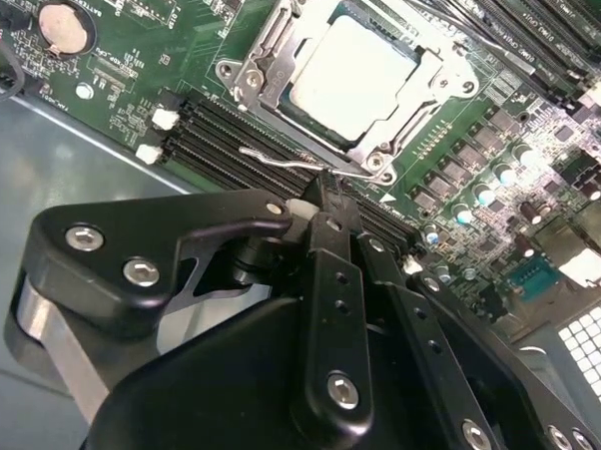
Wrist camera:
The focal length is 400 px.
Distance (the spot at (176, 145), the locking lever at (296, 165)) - 6cm
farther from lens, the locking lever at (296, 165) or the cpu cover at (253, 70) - the locking lever
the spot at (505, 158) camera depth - 19cm
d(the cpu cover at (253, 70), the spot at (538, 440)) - 16cm
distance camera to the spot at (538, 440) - 8cm
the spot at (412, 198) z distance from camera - 20cm
